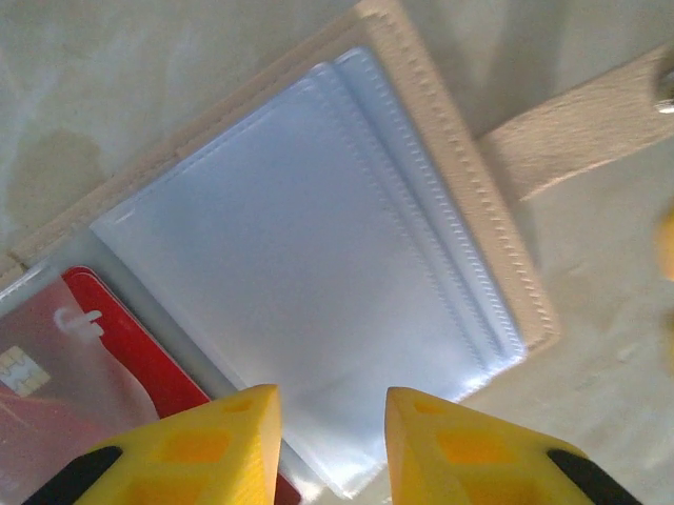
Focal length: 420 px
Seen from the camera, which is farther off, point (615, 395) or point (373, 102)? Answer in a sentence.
Seen from the camera, of point (615, 395) and point (373, 102) the further one is point (615, 395).

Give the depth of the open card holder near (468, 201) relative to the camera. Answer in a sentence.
The distance between the camera and the open card holder near (468, 201) comes out to 4.3 inches.

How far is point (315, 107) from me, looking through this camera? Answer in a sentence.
The camera is separated from point (315, 107) by 3.8 inches.

